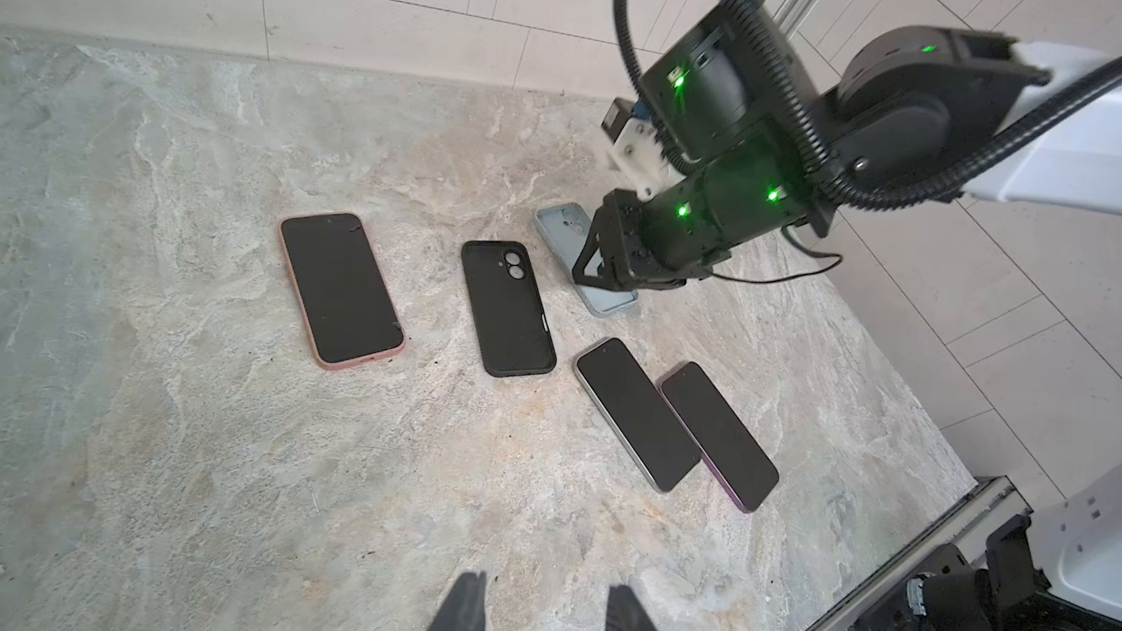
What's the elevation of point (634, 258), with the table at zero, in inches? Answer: 5.9 in
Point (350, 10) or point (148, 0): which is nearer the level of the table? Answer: Point (148, 0)
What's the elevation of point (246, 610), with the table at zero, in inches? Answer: 0.0 in
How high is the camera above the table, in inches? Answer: 14.5 in
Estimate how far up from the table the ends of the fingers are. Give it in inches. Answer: 10.6 in
